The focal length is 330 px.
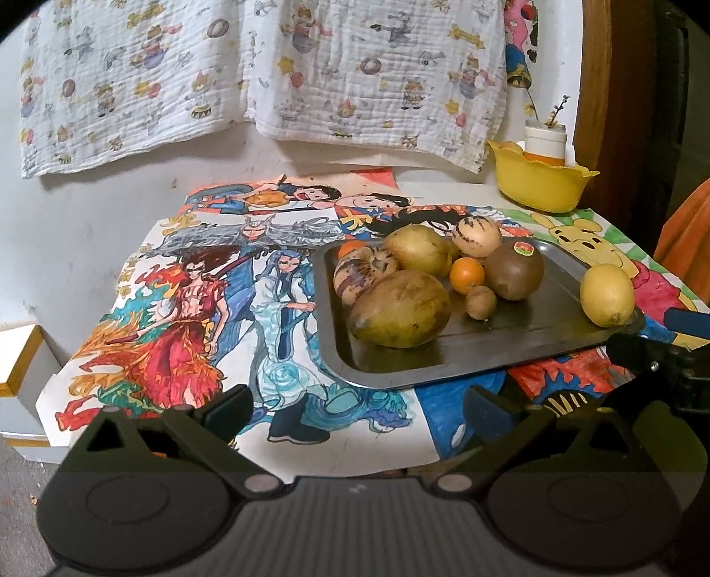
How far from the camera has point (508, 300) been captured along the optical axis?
0.281 m

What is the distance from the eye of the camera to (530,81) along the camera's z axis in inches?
19.74

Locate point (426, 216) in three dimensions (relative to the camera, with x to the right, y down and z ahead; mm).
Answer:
(95, -128, 442)

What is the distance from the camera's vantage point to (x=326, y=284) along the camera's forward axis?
10.79 inches

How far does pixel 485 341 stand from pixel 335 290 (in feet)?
0.403

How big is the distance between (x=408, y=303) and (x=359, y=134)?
42.7cm

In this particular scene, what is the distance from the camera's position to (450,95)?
483 millimetres

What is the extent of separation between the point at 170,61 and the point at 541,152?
0.654m

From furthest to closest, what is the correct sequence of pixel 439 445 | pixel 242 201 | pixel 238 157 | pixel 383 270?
pixel 238 157
pixel 242 201
pixel 383 270
pixel 439 445

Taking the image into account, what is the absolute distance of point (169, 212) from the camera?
534mm

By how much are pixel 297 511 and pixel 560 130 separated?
0.634 m

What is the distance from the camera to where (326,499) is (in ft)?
0.175

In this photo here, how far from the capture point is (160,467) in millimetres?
56

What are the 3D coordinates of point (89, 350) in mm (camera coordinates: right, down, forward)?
(-215, 35, 195)

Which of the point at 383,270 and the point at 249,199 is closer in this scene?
the point at 383,270

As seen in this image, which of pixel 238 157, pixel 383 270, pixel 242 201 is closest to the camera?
pixel 383 270

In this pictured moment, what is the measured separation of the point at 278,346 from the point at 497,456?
0.189 meters

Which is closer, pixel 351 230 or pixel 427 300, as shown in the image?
pixel 427 300

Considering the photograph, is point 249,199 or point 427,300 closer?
point 427,300

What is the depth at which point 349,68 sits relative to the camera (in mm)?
436

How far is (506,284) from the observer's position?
25.9 cm

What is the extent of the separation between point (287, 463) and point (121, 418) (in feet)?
0.324

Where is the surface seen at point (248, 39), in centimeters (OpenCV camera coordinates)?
(-17.5, -42.4, 36.8)
